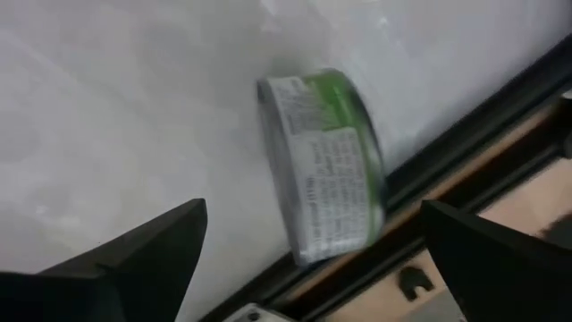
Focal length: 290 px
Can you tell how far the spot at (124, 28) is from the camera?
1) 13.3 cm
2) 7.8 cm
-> 1) 13.3 cm
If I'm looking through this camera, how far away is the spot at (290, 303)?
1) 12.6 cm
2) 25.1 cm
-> 2) 25.1 cm
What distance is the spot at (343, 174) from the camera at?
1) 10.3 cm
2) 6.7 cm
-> 1) 10.3 cm
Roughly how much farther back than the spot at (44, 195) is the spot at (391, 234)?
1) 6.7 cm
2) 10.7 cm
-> 1) 6.7 cm
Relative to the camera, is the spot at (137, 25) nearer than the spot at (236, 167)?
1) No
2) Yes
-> 2) Yes
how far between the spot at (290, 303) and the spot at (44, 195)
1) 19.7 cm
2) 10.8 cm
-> 1) 19.7 cm
